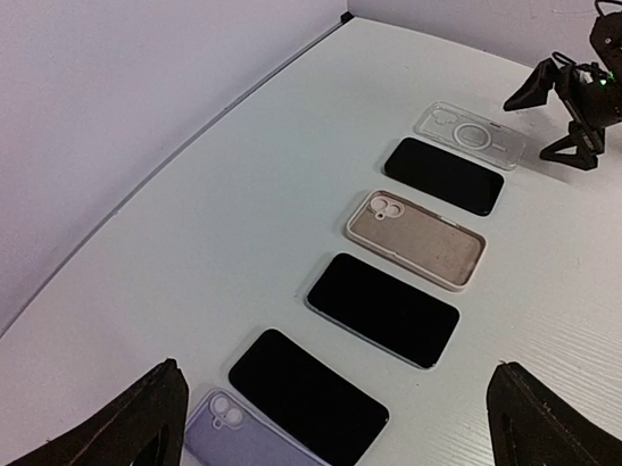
[request] How much space is there between your fingertips and the beige case near (416, 239)?
[A] 568 millimetres
[B] 342 millimetres
[C] 206 millimetres
[reply] [B] 342 millimetres
[request] How much do the fingers need to go left or right to get in line with the lavender case near (232, 438)?
[A] left: 99 millimetres
[B] right: 99 millimetres
[reply] [A] left: 99 millimetres
[request] From what the wrist cam shows, up or down to be dead-on the lavender case near (232, 438)?
[A] down
[B] up
[reply] [A] down
